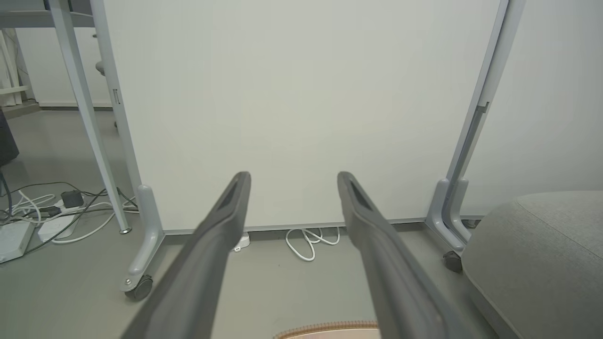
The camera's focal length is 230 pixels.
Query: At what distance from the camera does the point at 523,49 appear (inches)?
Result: 25.0 inches
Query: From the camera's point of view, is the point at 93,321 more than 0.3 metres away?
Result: yes
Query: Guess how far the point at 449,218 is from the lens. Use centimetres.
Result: 85.3 centimetres
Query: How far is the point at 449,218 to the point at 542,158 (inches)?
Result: 16.1 inches
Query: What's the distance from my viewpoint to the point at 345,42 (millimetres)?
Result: 574 millimetres
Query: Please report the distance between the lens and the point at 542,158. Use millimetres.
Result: 813 millimetres
